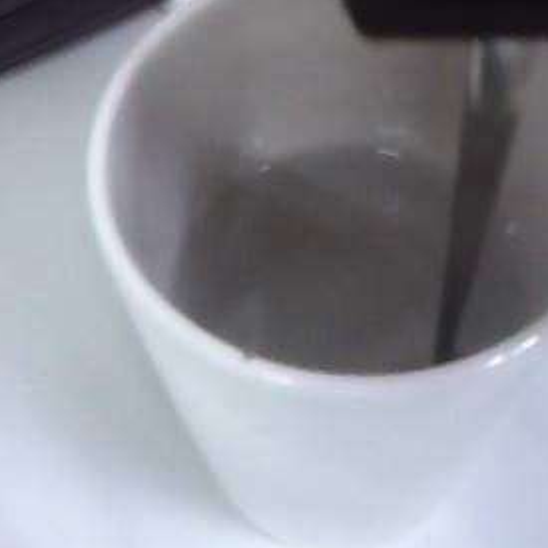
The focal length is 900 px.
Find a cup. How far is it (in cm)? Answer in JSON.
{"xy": [274, 148], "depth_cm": 19.1}
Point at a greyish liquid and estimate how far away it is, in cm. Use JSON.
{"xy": [277, 268], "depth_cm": 25.2}
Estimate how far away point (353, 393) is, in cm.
11.9
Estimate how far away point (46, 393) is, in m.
0.248
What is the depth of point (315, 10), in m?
0.163
